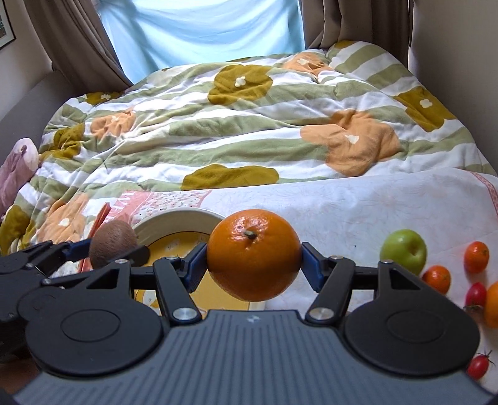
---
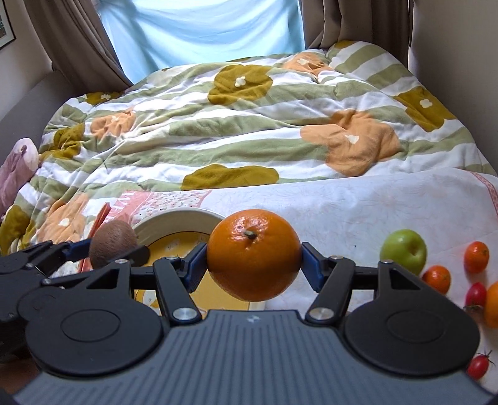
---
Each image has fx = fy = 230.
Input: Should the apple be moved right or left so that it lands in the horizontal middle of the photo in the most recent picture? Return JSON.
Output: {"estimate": "left"}
